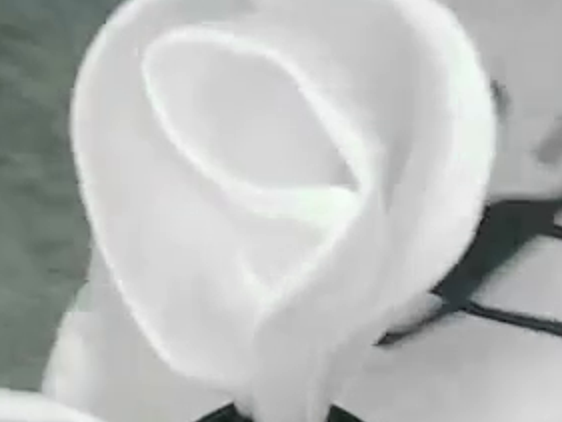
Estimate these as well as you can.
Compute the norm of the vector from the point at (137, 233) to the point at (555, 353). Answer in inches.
~3.4 inches

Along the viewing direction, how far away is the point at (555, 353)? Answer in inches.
~7.0 inches

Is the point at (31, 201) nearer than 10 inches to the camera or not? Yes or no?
Yes

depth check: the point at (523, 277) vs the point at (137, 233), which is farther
The point at (523, 277)

